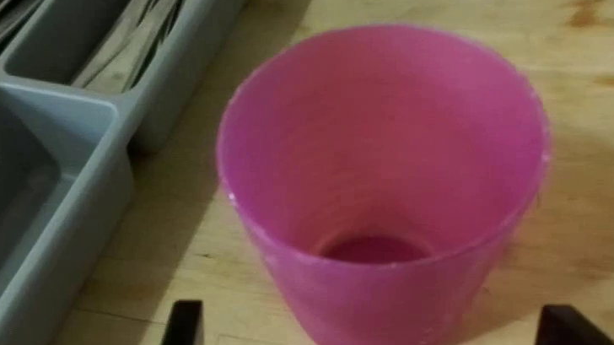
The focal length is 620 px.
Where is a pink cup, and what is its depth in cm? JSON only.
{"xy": [383, 142], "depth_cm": 19.4}
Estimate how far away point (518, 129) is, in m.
0.151
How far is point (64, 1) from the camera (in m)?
0.267
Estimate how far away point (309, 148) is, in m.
0.188
